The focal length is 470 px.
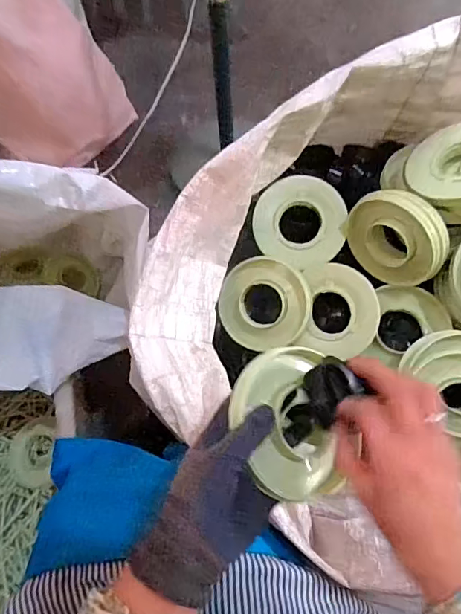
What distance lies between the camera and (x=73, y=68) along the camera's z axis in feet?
3.475

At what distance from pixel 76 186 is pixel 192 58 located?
0.898 m

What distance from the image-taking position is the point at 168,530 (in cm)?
33.6

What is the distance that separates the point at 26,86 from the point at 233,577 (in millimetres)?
1083

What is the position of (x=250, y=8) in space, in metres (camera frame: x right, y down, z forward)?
(0.074, -1.084, 1.699)

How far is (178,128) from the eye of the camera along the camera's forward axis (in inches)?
54.55

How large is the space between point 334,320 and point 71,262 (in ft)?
2.198

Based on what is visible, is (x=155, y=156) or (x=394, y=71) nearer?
(x=394, y=71)

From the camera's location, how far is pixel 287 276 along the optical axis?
645 mm

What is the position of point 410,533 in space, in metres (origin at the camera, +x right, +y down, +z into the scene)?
(0.121, 0.153, 0.316)

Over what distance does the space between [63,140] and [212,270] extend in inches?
31.28

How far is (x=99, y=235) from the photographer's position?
1.143 m

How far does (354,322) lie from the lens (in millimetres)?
618

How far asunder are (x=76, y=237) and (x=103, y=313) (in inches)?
19.66

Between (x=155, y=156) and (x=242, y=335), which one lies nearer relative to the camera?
(x=242, y=335)

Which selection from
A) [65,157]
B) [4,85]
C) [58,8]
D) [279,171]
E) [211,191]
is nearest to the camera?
[211,191]

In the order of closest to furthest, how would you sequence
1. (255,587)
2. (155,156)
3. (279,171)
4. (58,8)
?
(255,587), (279,171), (58,8), (155,156)

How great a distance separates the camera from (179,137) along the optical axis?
139.5 centimetres

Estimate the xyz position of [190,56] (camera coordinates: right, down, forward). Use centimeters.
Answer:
(-11.3, -71.0, 132.4)

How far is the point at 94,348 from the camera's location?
0.662 meters

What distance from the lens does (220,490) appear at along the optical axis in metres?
0.349

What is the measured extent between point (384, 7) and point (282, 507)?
1.804 m

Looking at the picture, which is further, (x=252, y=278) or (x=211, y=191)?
(x=252, y=278)
